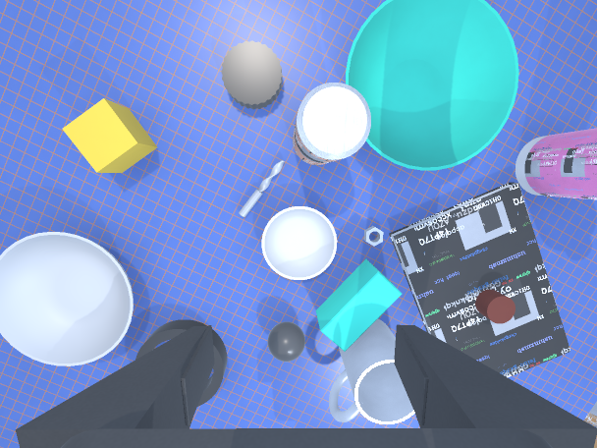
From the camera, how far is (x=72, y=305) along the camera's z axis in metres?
0.370

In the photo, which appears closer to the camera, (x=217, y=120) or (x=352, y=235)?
(x=217, y=120)

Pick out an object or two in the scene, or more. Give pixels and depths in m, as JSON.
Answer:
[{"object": "cap", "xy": [252, 75], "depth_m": 0.323}, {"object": "bowl", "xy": [298, 243], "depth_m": 0.370}, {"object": "mug", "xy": [377, 384], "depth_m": 0.363}, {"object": "block", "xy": [355, 305], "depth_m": 0.332}, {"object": "can", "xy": [331, 124], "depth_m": 0.226}, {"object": "nut", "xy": [377, 239], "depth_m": 0.372}]

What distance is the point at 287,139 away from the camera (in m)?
0.356

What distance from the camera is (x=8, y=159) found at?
0.348 m

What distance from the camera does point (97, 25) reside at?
33.2 cm

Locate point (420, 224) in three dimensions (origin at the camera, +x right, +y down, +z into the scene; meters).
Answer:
(0.136, 0.001, 0.360)

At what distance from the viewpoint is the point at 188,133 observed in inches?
13.83

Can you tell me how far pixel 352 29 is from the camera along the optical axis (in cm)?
34.2

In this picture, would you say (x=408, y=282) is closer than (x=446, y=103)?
No

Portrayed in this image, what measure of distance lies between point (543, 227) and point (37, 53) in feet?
1.926

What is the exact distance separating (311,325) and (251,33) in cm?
33.0

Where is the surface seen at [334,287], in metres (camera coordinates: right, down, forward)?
(0.043, 0.075, 0.384)

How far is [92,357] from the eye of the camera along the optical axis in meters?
0.346

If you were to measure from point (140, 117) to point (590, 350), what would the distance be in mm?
608

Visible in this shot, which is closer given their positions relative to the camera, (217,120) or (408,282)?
(217,120)

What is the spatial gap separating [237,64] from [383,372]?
37.1 cm

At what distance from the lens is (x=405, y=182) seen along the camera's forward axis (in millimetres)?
369
